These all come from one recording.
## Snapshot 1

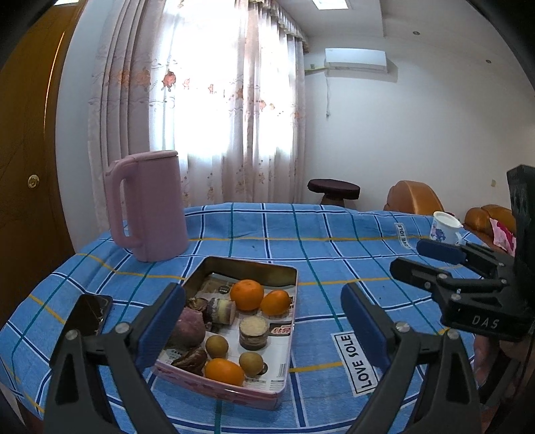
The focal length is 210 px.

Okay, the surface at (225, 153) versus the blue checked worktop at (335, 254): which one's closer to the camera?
blue checked worktop at (335, 254)
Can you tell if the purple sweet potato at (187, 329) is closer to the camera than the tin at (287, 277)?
yes
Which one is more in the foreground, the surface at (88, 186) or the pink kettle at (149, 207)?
pink kettle at (149, 207)
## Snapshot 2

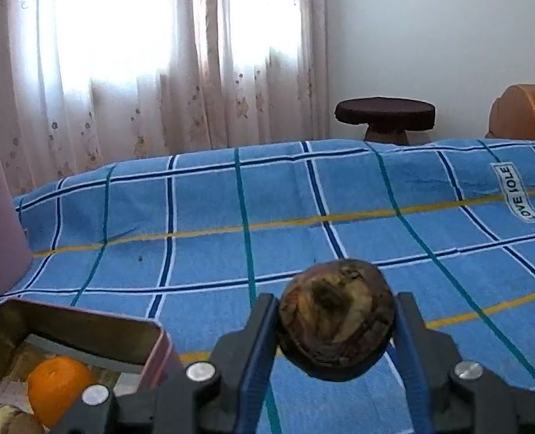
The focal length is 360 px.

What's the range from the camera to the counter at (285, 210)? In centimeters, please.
36.8
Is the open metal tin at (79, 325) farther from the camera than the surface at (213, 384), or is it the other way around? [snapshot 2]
open metal tin at (79, 325)
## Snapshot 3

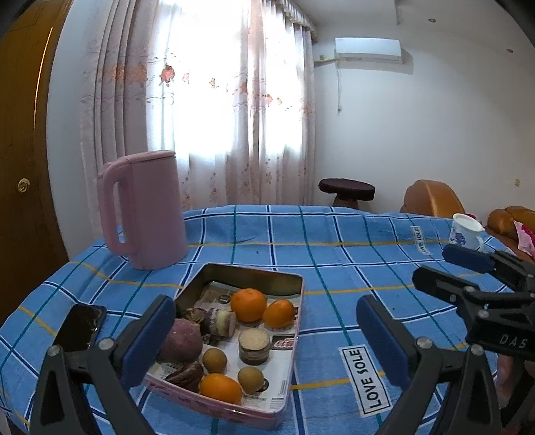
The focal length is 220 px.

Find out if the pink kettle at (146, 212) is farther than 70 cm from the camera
no
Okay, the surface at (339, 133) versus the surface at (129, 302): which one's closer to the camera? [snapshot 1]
surface at (129, 302)
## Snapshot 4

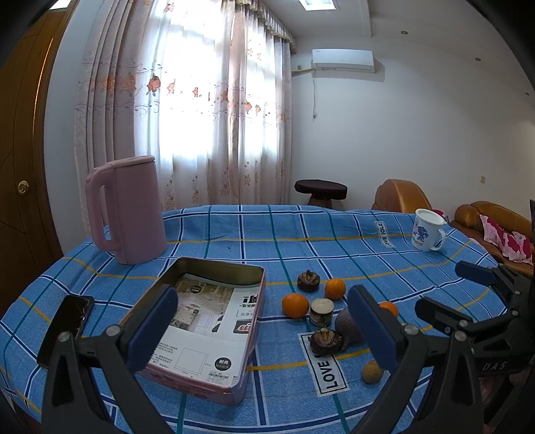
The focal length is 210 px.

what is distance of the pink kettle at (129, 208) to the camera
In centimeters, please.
33.8
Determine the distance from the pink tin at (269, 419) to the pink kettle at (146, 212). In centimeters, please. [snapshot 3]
35.6
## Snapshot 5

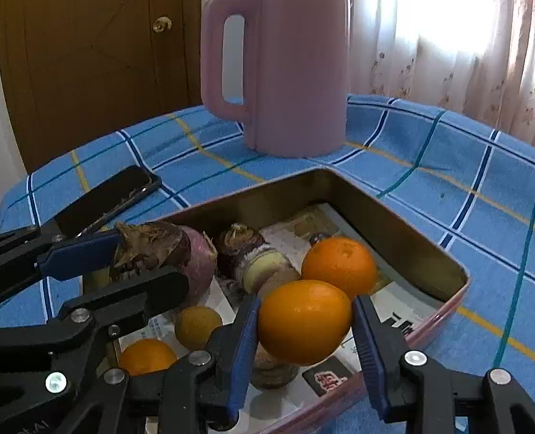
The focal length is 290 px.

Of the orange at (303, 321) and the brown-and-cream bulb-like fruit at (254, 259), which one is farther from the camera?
brown-and-cream bulb-like fruit
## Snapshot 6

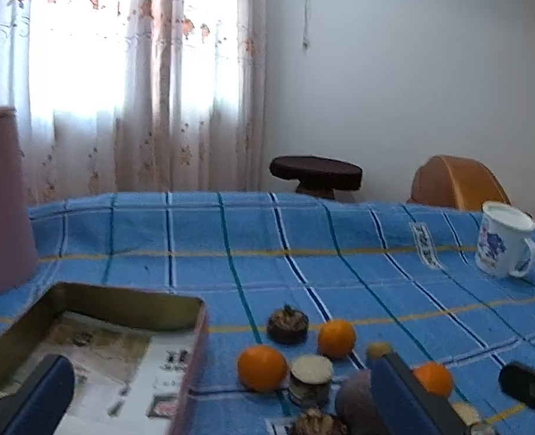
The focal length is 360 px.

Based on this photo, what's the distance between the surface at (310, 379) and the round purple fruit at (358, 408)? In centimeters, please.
4.4
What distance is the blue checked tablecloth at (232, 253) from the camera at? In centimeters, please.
47.1
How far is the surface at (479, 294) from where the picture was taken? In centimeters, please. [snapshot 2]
23.3
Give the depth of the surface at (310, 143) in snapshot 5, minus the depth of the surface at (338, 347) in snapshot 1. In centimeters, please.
13.3
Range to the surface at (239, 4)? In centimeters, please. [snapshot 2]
151.1
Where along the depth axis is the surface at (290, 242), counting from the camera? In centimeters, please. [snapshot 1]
46.2
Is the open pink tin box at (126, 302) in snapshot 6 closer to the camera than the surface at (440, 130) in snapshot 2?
yes
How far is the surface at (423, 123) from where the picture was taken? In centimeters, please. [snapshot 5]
32.6
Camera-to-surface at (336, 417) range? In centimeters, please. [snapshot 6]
20.9
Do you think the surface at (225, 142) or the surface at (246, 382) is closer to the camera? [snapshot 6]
surface at (246, 382)
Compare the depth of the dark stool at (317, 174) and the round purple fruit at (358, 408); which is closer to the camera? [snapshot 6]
round purple fruit
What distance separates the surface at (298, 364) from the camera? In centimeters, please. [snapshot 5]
10.7
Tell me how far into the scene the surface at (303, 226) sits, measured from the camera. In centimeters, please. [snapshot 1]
49.4
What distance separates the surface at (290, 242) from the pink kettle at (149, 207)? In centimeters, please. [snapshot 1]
31.1
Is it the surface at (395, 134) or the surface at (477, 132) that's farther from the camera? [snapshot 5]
surface at (395, 134)
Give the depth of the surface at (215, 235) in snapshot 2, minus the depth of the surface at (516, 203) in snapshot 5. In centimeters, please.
12.1
